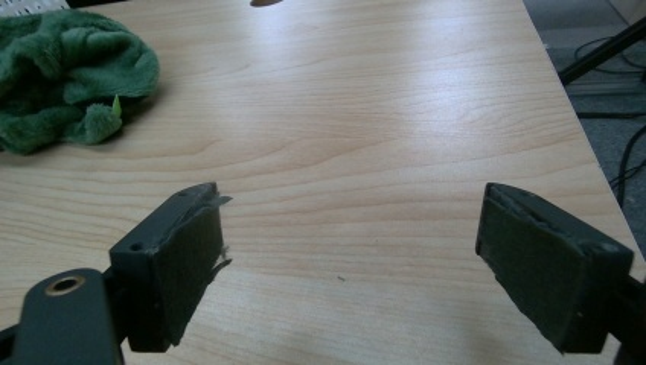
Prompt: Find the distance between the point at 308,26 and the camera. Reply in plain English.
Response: In camera coordinates, the point at 308,26 has a depth of 0.318 meters.

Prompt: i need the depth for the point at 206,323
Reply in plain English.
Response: The range from the camera to the point at 206,323 is 0.130 meters.

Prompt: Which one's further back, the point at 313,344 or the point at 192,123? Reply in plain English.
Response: Of the point at 313,344 and the point at 192,123, the more remote from the camera is the point at 192,123.

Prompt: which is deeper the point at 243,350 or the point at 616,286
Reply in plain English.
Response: Between the point at 243,350 and the point at 616,286, the object deeper in the scene is the point at 243,350.

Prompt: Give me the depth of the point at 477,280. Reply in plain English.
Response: Along the camera's viewing axis, the point at 477,280 is 0.122 meters out.

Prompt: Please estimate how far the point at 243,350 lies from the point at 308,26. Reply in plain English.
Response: The point at 243,350 and the point at 308,26 are 0.291 meters apart.

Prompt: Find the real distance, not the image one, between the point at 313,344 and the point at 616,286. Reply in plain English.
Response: Taking depth into account, the point at 313,344 and the point at 616,286 are 0.089 meters apart.

